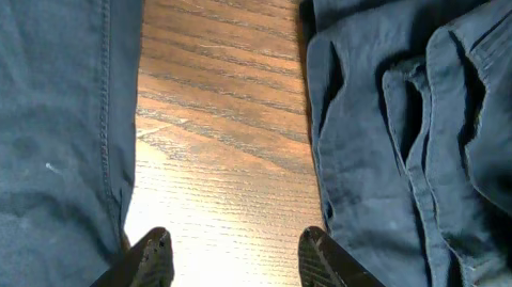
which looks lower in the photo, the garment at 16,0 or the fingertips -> the fingertips
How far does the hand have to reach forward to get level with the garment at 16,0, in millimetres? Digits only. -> 87
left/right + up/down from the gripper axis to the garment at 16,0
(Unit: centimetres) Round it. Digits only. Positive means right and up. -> (-10, 5)
